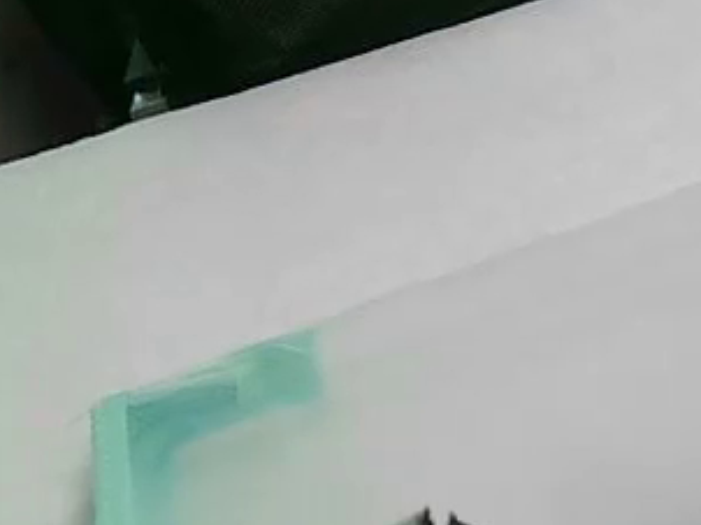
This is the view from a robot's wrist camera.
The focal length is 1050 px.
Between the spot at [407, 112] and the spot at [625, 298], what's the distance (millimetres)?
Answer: About 161 mm
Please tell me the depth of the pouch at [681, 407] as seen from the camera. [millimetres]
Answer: About 270 mm
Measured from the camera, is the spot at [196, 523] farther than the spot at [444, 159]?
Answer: Nope
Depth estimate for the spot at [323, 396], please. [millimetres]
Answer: About 328 mm
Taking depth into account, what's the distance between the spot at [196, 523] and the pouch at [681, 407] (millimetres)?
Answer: About 140 mm
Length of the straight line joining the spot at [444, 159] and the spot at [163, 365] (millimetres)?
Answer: About 129 mm
